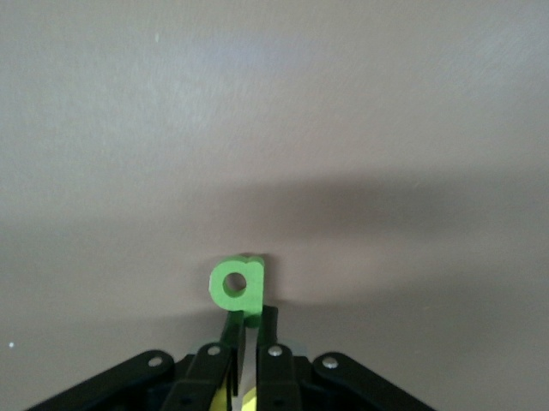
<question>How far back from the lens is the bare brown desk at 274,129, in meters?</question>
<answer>About 0.153 m.</answer>
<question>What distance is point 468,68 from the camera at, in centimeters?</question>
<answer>That's 14.6 cm.</answer>
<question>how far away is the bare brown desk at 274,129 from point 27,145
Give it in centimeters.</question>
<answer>Just about 11.9 cm.</answer>
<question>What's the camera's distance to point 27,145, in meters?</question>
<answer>Its depth is about 0.158 m.</answer>
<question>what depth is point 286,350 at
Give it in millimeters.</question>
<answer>118 mm from the camera.</answer>
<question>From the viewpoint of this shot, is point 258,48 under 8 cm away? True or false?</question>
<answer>False</answer>
